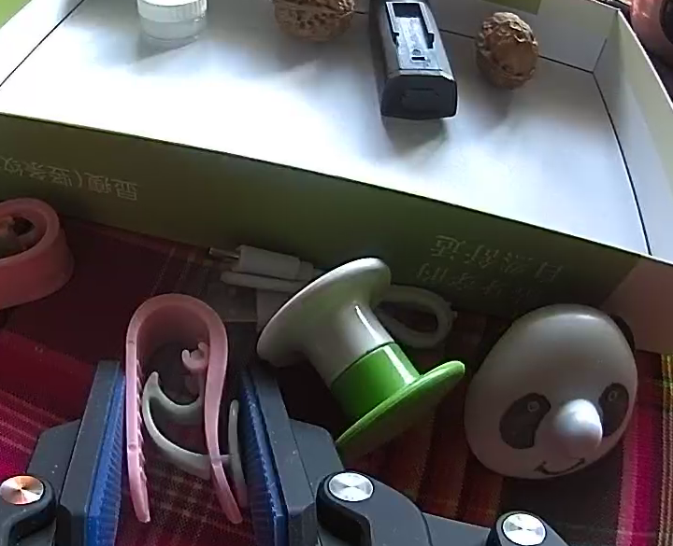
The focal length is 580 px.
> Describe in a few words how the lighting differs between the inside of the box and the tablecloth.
Bright box interior, dimmer tablecloth
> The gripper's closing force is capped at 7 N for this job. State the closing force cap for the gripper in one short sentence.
The closing force is capped at 7 N.
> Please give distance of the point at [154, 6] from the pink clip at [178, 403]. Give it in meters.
around 0.150 m
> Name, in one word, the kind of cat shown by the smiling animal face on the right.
Panda
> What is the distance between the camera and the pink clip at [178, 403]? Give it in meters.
around 0.116 m
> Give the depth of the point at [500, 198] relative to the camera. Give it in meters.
around 0.179 m
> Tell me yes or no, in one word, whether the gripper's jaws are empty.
No
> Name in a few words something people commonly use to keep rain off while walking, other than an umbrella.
A hooded raincoat
